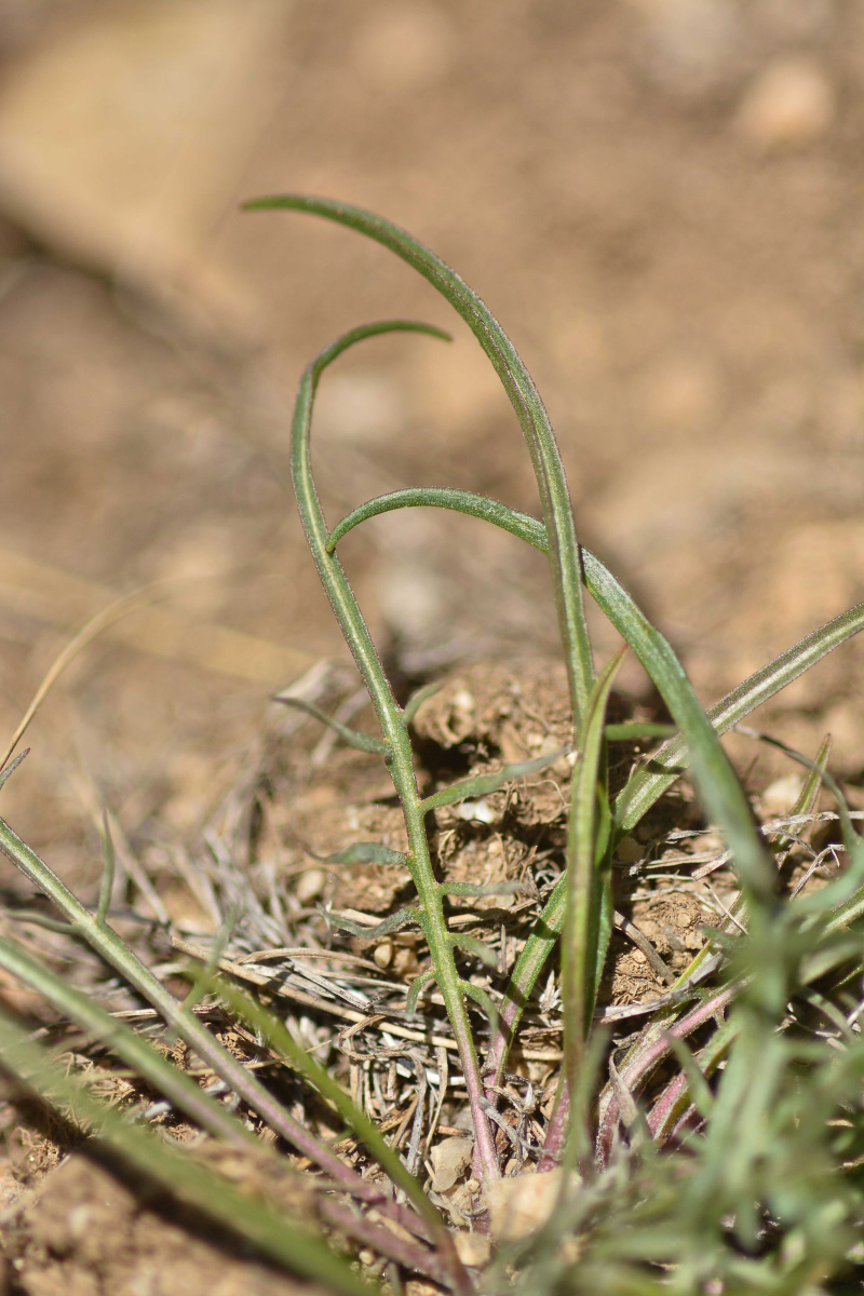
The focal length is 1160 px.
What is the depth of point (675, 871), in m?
0.130
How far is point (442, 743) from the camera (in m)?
0.147
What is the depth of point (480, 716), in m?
0.146
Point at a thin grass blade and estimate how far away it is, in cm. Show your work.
Location: (520, 404)
Edge pixels: (341, 202), (585, 704)
Size in the image = √((585 − 341)² + (704 − 202)²) = 558 px
Physical size ≈ 5.6 cm
Distance = focal length × physical size / size in the image = 1160 × 5.6 / 558 = 11.6 cm
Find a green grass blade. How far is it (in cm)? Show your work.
Location: (389, 728)
Edge pixels: (305, 372), (493, 1175)
Size in the image = √((493 − 305)² + (1175 − 372)²) = 825 px
Physical size ≈ 8.8 cm
Distance = focal length × physical size / size in the image = 1160 × 8.8 / 825 = 12.4 cm
